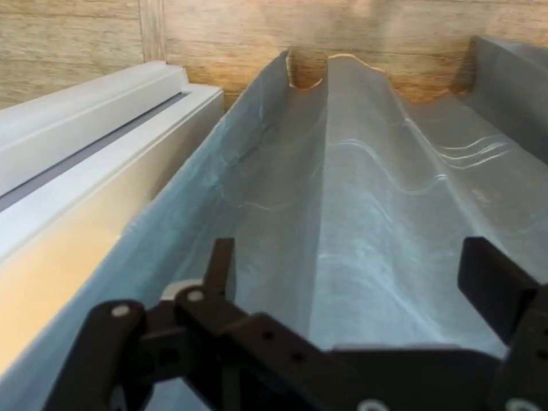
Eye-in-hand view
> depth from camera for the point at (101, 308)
10.8 centimeters.
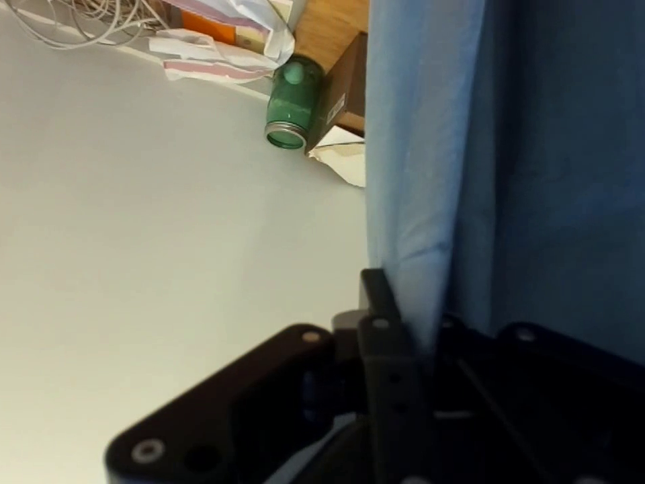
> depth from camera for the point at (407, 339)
12.3 centimeters.
